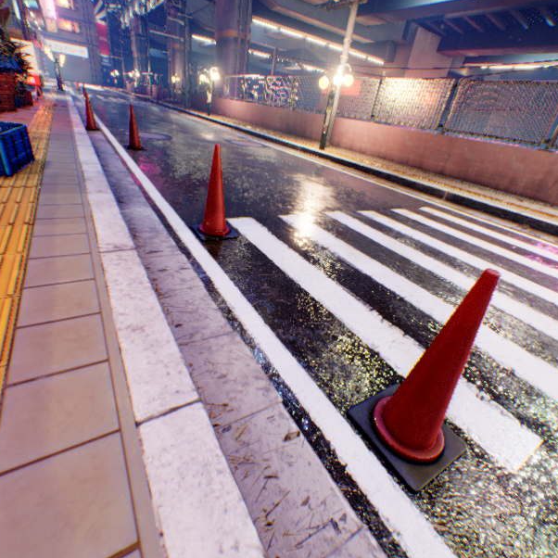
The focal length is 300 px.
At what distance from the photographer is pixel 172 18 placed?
29142 millimetres

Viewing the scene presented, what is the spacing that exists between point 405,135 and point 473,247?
6.48 meters

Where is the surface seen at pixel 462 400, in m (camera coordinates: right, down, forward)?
(0.98, 0.65, 1.59)

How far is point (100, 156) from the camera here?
536 centimetres

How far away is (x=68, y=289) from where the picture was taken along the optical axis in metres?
1.61

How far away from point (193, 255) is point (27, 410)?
172cm

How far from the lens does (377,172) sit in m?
7.61

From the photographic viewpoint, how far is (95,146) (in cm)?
601

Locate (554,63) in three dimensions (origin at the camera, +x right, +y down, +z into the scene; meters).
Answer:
(24.05, -18.81, 25.49)

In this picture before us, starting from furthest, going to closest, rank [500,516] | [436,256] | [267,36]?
[267,36] > [436,256] > [500,516]

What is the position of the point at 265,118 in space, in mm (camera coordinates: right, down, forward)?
(-683, -8255, 15153)

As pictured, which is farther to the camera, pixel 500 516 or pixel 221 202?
pixel 221 202

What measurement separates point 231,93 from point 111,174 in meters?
21.4

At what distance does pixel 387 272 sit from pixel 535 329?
1199 millimetres

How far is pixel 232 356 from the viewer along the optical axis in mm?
1620

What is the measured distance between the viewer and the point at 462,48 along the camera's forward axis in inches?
1046

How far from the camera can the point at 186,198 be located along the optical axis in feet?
13.0

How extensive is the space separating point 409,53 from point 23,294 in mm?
35747

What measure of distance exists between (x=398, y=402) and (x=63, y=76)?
71.2 metres

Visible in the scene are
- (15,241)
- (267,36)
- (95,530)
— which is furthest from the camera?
(267,36)

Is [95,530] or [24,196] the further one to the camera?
[24,196]

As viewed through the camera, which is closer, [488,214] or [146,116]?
[488,214]

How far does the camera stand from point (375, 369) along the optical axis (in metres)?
1.70
